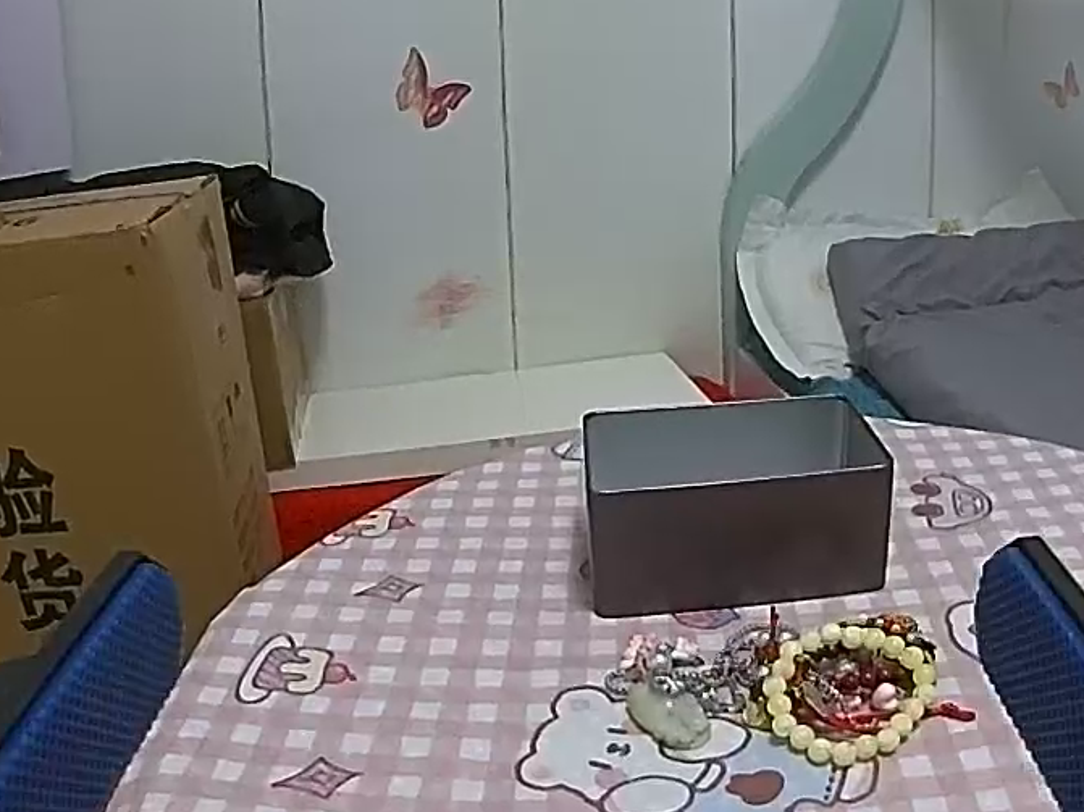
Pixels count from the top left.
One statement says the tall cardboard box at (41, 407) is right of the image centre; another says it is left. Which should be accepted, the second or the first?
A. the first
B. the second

B.

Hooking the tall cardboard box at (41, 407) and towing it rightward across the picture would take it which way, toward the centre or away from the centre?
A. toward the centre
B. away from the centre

A.

